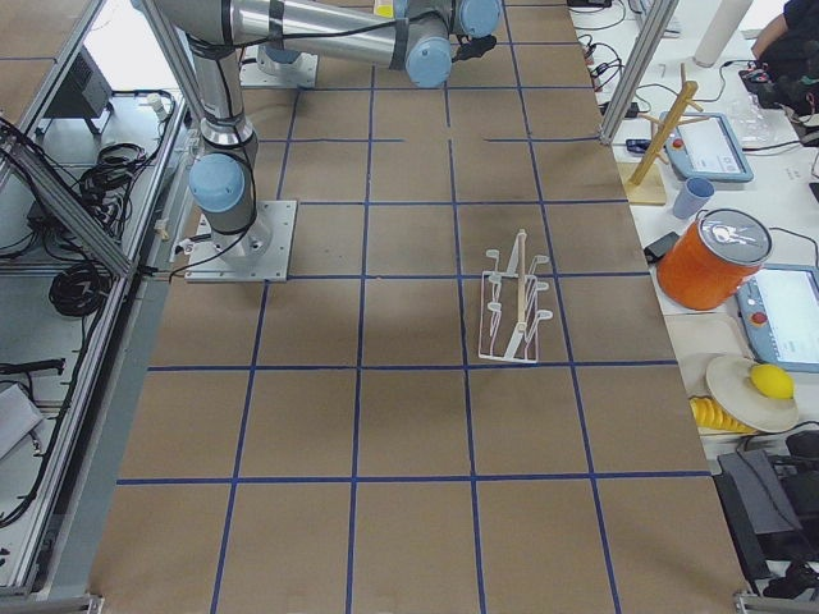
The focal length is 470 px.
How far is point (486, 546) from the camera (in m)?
0.885
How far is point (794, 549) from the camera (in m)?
0.880
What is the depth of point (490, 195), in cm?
130.9
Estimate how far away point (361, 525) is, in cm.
90.4
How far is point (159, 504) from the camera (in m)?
0.922
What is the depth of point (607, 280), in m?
1.168
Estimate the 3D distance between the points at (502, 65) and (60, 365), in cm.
192.8
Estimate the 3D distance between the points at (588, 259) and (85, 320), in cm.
185.4
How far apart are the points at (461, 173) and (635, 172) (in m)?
0.529
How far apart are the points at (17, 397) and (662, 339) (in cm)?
205.3
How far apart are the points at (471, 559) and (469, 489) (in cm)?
12.2
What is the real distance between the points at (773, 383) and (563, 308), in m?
0.470
